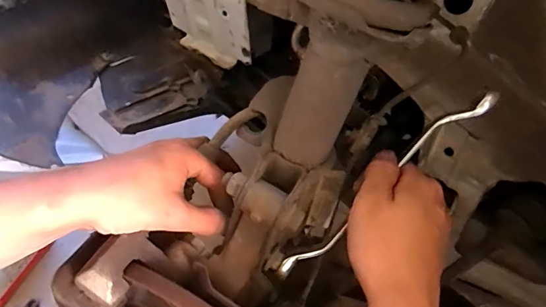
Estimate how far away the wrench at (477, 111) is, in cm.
30.8
